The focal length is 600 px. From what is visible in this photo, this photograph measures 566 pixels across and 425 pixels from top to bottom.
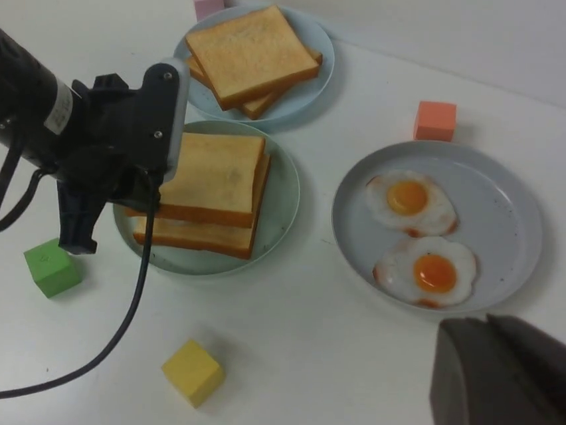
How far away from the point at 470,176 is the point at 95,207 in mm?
369

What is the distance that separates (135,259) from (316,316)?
18.2 cm

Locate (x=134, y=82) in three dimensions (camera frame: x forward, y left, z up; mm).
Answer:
(708, 176, 154)

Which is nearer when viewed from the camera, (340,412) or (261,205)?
(340,412)

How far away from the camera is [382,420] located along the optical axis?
49.1cm

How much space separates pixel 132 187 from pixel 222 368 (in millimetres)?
176

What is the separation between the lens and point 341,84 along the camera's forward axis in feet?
2.284

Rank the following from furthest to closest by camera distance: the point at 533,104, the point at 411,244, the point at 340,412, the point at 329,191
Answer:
the point at 533,104
the point at 329,191
the point at 411,244
the point at 340,412

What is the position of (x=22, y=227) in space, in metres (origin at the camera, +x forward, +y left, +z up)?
(0.600, 0.265, -0.015)

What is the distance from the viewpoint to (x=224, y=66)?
66.5 centimetres

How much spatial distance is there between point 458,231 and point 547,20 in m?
0.220

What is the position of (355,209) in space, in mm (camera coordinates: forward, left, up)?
(596, -70, 3)

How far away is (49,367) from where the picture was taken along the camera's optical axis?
1.700 ft

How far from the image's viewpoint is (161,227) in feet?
1.858

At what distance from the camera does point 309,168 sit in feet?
2.072

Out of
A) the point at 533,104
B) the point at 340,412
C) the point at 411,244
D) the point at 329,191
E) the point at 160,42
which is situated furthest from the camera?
the point at 160,42

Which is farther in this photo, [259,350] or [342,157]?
[342,157]

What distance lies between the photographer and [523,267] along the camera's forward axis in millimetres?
552

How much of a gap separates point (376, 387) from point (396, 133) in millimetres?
277

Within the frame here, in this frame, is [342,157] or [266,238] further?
[342,157]

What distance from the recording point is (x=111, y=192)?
0.448 meters

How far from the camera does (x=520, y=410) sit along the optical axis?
91 mm

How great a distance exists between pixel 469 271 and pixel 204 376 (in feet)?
0.832
